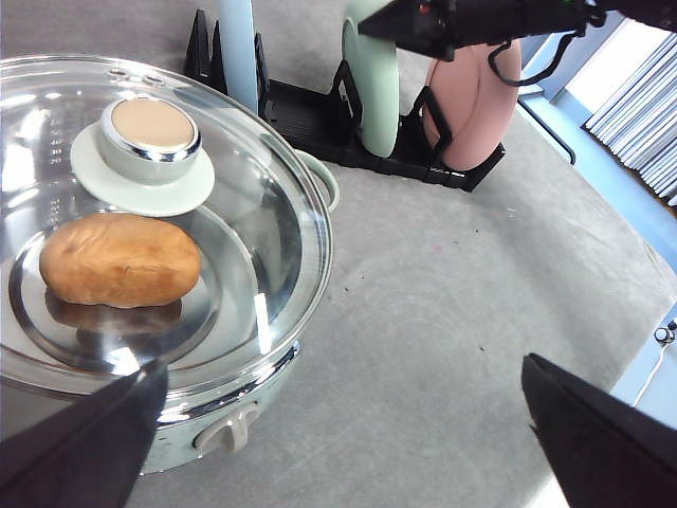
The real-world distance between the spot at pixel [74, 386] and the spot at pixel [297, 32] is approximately 0.690 m.
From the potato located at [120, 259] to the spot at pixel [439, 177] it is 0.472 m.
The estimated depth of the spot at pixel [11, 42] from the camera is 0.497 m.
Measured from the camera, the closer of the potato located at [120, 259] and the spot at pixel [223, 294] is the potato located at [120, 259].
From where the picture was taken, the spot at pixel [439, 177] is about 0.671 m away.
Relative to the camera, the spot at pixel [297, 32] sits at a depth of 0.765 m.
